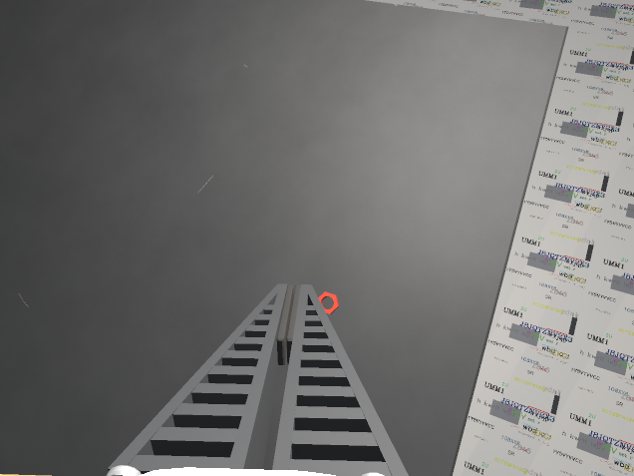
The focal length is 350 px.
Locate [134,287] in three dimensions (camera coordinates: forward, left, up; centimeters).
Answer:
(26.5, 13.8, -3.8)

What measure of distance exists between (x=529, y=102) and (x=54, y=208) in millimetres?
376

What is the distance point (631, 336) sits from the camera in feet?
2.43

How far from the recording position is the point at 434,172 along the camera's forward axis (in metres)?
0.24

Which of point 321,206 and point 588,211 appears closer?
point 321,206

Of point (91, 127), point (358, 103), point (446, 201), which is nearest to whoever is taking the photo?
point (446, 201)

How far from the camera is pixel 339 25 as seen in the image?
28.2 cm

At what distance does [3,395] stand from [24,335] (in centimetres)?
4.5

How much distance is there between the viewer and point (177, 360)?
247 millimetres

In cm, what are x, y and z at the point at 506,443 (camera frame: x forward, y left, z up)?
(74.1, -40.2, -43.4)

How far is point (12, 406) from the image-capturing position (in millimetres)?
262

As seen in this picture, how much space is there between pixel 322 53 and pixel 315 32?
21mm

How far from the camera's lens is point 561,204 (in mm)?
823

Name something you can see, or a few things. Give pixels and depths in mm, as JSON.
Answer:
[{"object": "nut", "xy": [335, 301], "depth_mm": 229}]

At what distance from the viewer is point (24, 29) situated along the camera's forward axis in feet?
1.14

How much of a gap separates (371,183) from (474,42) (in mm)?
130

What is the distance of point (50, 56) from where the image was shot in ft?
1.09

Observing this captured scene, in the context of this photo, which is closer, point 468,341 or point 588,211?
point 468,341
